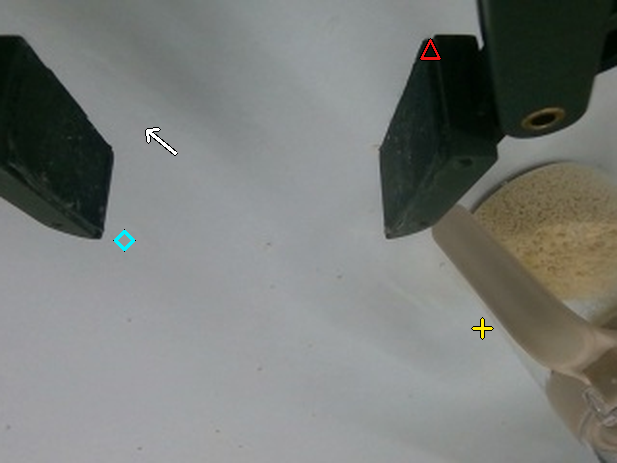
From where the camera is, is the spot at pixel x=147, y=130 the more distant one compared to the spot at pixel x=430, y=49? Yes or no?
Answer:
yes
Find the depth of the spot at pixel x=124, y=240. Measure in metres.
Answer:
roughly 0.17 m
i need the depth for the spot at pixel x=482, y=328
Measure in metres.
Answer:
roughly 0.26 m
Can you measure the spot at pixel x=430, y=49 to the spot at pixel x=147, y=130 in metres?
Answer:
roughly 0.11 m
